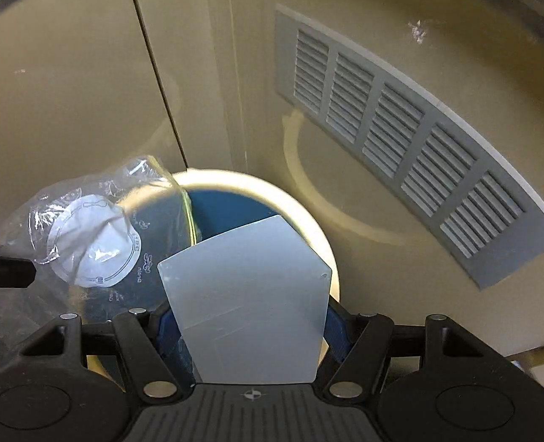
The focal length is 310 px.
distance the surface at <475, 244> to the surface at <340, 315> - 5 inches
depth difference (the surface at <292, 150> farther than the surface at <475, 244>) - 6 inches
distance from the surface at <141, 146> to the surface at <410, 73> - 12 inches
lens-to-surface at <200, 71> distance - 13 inches
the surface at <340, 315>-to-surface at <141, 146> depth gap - 10 inches
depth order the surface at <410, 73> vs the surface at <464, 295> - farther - The surface at <464, 295>
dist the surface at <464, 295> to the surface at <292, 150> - 8 inches
